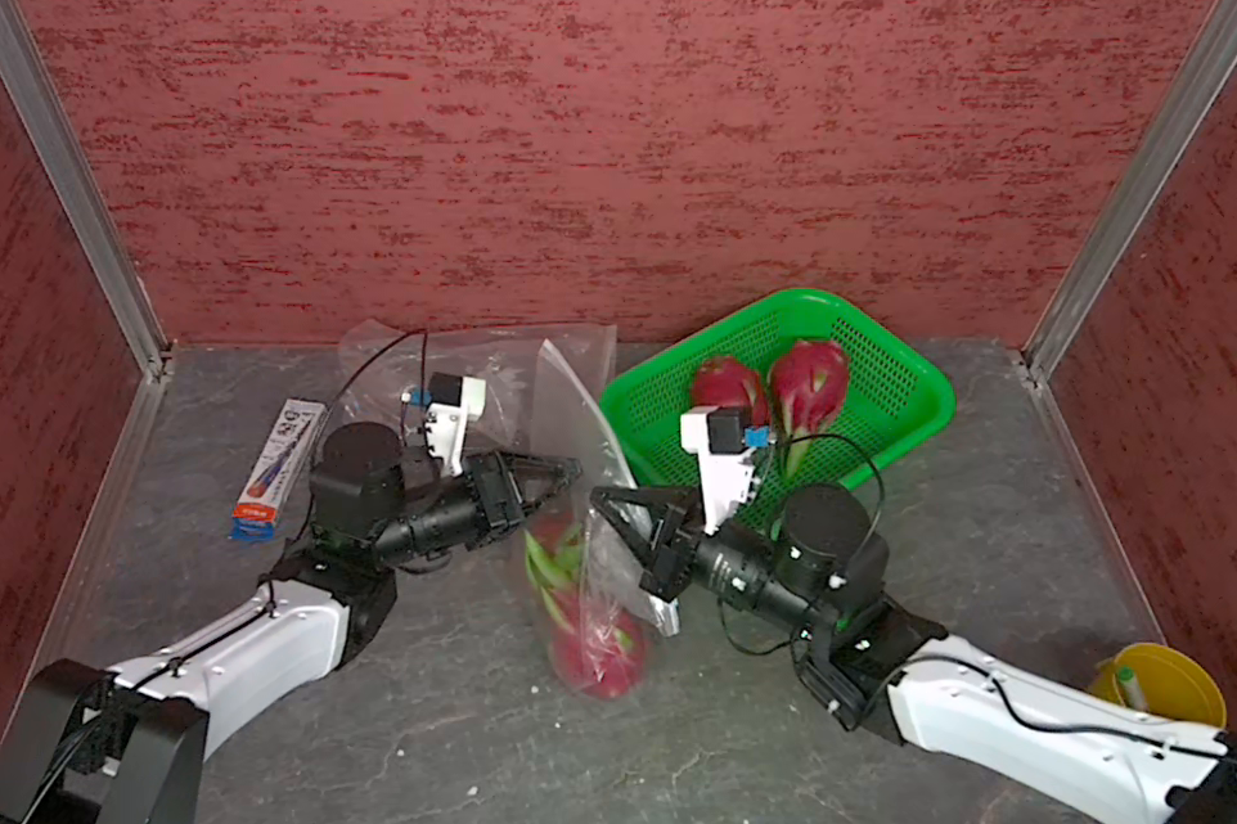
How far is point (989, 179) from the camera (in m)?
1.063
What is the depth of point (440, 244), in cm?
113.4
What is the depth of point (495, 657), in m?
0.963
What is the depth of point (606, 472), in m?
0.750
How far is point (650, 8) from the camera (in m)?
0.901
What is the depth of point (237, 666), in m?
0.538
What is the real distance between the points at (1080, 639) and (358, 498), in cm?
78.0
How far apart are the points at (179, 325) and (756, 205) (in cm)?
76.6
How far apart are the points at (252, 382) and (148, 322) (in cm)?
15.8
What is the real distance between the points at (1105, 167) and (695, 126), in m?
0.476
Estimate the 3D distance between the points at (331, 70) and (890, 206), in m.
0.644
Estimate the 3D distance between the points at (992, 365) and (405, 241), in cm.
78.2
